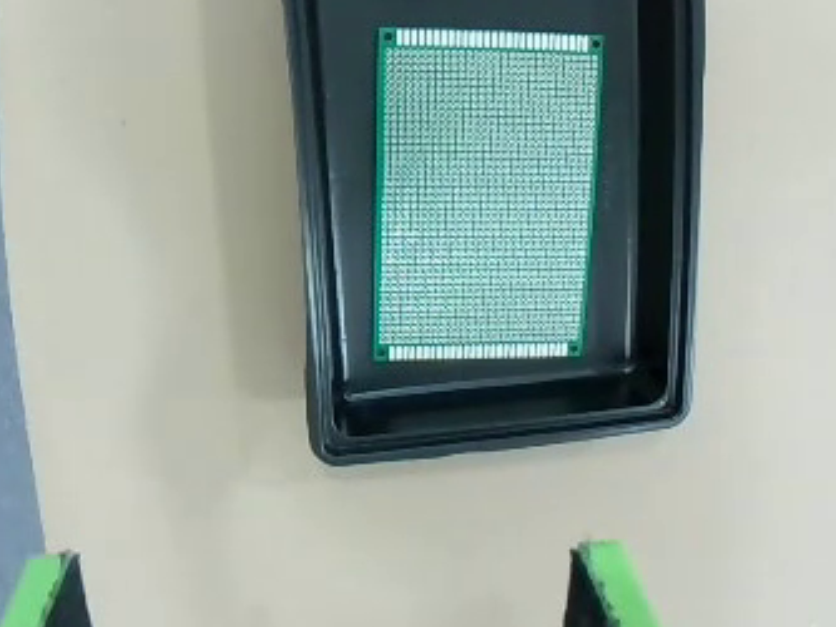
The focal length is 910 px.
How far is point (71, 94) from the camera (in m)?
0.297
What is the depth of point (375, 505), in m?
0.351
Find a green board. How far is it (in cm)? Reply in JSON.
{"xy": [485, 114], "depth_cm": 30.6}
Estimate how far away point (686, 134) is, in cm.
28.5
